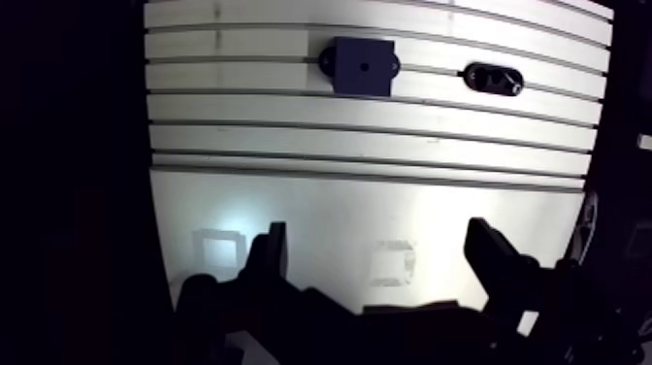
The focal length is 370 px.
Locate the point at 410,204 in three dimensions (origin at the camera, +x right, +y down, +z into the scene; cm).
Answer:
(16.2, 2.9, 59.6)

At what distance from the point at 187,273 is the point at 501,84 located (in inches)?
24.73

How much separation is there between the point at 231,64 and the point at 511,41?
437 mm

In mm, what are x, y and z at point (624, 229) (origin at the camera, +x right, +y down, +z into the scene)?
(694, 96, 607)

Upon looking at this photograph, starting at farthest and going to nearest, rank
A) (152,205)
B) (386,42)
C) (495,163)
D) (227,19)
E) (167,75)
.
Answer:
1. (152,205)
2. (495,163)
3. (167,75)
4. (227,19)
5. (386,42)

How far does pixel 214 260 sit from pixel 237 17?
414mm

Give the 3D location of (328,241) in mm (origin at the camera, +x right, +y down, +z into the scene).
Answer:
(28, 92, 626)

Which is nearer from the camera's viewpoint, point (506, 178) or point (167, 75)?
point (167, 75)

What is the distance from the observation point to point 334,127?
0.563 metres

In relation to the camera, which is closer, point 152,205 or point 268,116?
point 268,116

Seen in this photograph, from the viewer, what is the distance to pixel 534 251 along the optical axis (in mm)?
632

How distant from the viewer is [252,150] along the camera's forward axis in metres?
0.578

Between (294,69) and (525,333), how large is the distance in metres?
0.746

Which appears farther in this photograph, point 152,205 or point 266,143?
point 152,205

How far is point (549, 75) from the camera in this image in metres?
0.506

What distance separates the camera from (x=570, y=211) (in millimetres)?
585

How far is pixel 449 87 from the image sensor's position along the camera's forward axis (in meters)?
0.528

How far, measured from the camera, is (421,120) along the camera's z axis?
551mm

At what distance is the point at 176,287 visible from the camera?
2.280 ft

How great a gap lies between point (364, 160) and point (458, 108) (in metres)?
0.172

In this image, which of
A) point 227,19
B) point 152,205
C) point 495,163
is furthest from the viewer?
point 152,205

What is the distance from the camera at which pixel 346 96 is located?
54.2cm

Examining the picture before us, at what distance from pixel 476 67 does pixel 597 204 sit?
394mm
